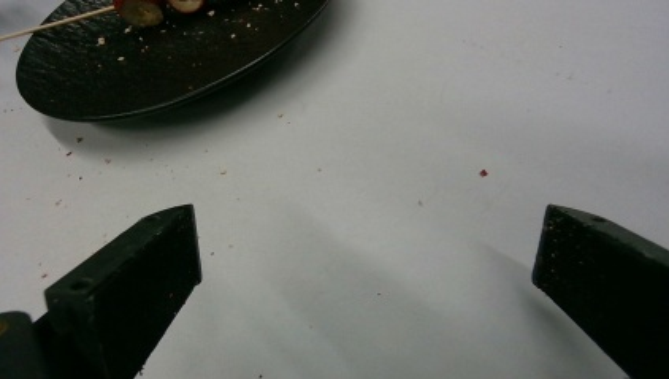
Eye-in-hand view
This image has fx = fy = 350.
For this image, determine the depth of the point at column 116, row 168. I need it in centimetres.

The camera is 17.2 centimetres from the point at column 116, row 168.

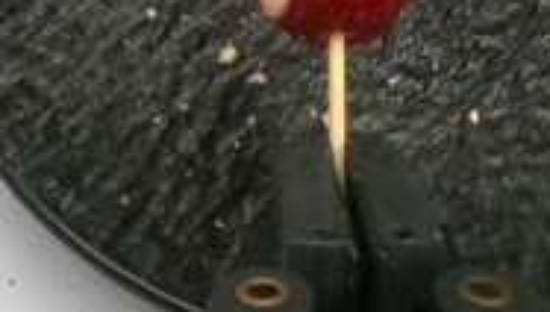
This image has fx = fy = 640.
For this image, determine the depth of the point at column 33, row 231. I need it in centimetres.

The camera is 14.2 centimetres from the point at column 33, row 231.

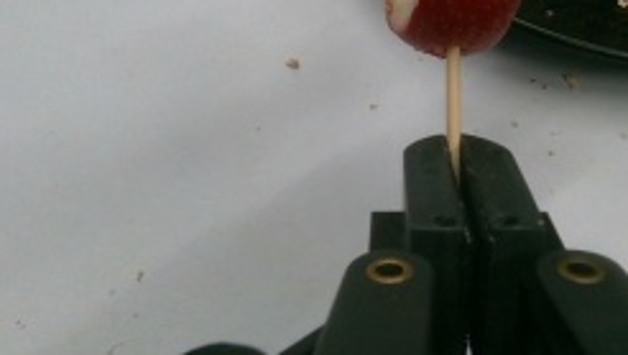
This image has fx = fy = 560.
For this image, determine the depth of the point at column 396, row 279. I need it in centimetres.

The camera is 7.0 centimetres from the point at column 396, row 279.

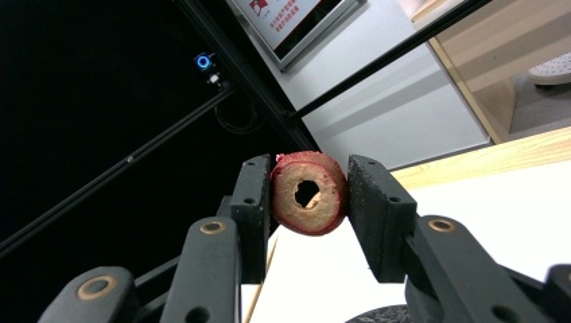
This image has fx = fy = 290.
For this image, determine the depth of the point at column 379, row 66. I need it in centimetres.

The camera is 112.9 centimetres from the point at column 379, row 66.

